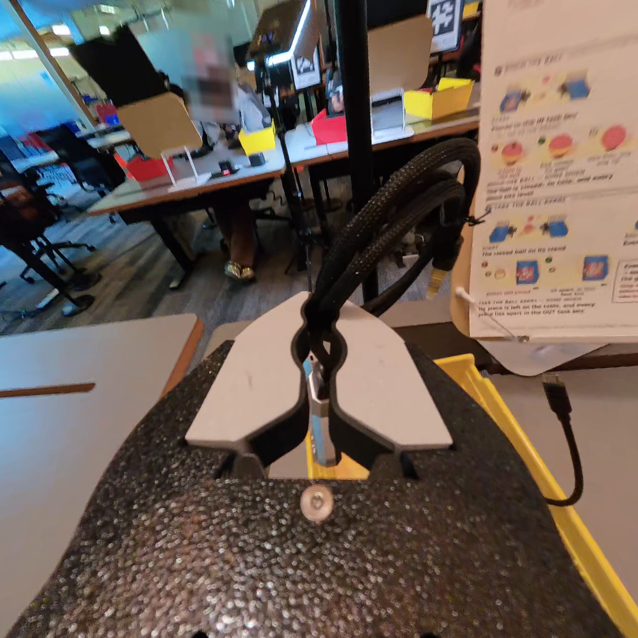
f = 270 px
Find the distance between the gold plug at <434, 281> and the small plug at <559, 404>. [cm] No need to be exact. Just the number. 14
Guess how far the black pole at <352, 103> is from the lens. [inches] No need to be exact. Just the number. 19
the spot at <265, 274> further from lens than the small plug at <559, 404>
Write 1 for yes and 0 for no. 1
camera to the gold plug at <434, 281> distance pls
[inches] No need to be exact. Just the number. 7
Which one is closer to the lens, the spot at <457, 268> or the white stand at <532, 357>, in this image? spot at <457, 268>
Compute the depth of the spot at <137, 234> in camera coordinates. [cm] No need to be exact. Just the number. 305
